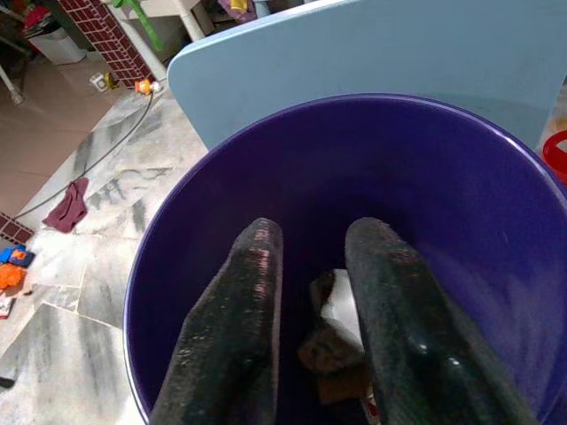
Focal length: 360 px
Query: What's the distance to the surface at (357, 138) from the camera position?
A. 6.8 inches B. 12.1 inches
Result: B
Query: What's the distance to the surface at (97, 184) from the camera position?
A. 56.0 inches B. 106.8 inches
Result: A
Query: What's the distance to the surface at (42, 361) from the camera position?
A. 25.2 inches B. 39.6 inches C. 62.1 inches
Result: B
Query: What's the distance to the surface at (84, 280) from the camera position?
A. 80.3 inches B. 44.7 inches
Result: B
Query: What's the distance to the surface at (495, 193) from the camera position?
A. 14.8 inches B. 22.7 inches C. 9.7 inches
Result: C
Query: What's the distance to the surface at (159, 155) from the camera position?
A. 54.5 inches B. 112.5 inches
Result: A
